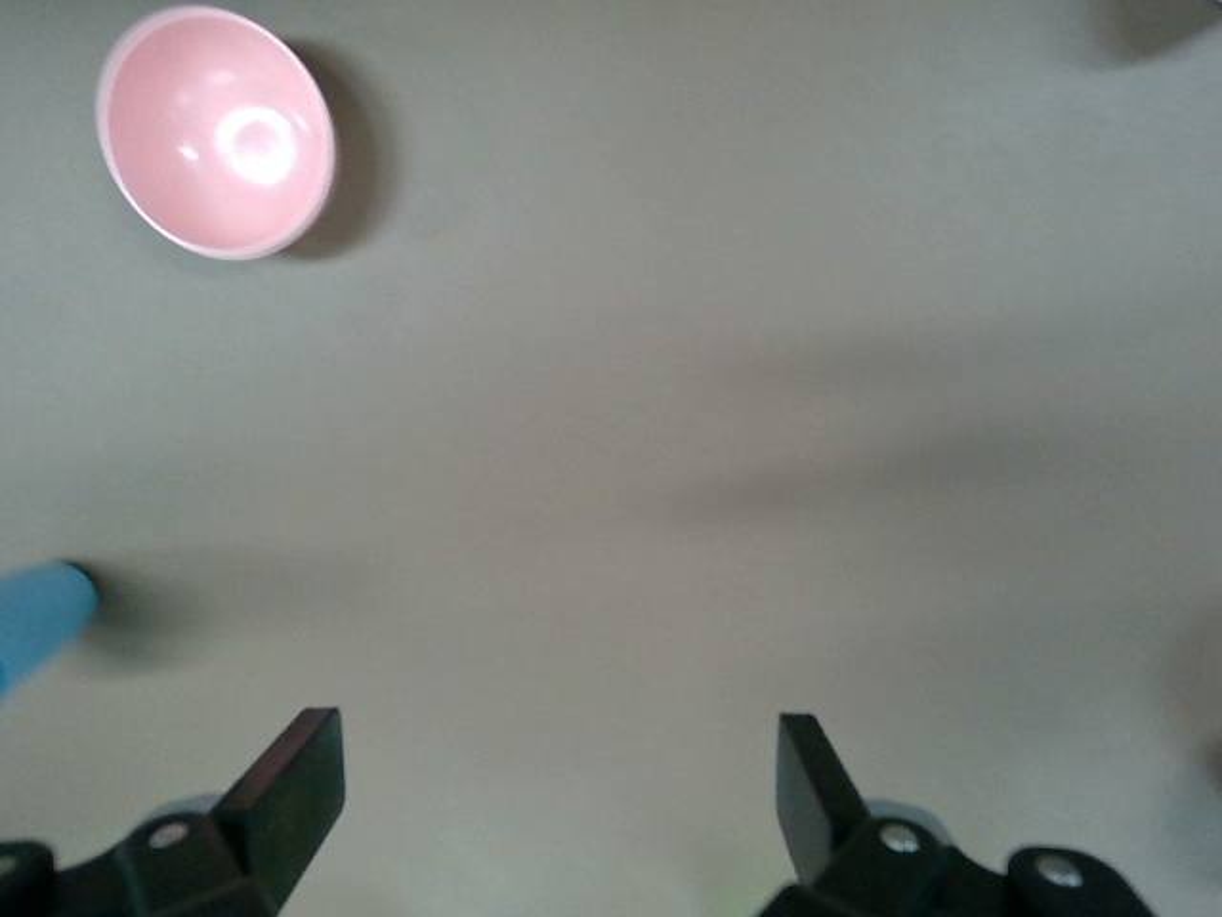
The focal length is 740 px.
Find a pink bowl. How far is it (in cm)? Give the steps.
Location: (212, 132)
Endpoints: (133, 207), (297, 58)
Span in the image = √((297 - 133)² + (207 - 58)²) = 222 px
Real span ≈ 13.6 cm
Distance = focal length · real span / span in the image = 740 · 13.6 / 222 = 45.3 cm
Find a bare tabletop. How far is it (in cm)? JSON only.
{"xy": [764, 381], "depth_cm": 52.4}
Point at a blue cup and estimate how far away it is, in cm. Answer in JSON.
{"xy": [39, 618], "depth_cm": 50.9}
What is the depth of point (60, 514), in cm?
55.5
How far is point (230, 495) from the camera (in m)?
0.550
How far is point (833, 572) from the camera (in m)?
0.563
